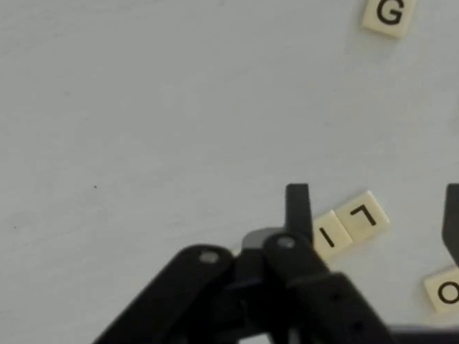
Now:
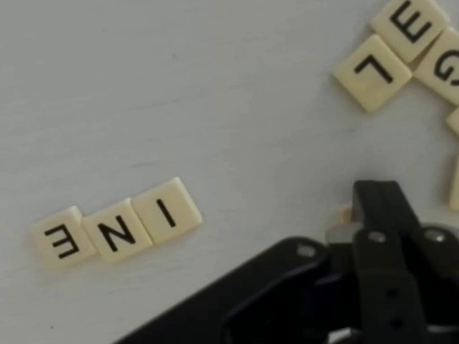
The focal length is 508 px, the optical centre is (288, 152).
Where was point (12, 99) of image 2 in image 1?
[211, 165]
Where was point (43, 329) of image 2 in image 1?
hidden
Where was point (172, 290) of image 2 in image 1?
hidden
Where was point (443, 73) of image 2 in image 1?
out of view
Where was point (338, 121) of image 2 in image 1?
[452, 157]
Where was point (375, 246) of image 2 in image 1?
on the gripper
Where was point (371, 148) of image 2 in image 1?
out of view
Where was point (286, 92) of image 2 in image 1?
[411, 140]
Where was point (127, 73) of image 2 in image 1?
[293, 139]
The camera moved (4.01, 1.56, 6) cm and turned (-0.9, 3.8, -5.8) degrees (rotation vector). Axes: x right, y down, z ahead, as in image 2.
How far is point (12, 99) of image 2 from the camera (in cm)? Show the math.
In image 1: (211, 165)
Lens distortion: small
With the camera's turn undone = (211, 165) rotated by (0.9, -3.8, 5.8) degrees = (176, 147)
Disparity in x = 176 - 12 = 164 px
Pixels from centre = 176 - 288 = -112 px
Depth = (focal length * move right - pixels from centre * move ahead) / disparity = (508 * 4.01 - (-112) * 6) / 164 = (2037.08 - (-672)) / 164 = 2709.08 / 164 = 16.5 cm
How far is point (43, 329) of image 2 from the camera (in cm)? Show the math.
In image 1: hidden, so can't triangulate
Depth: about 19.1 cm
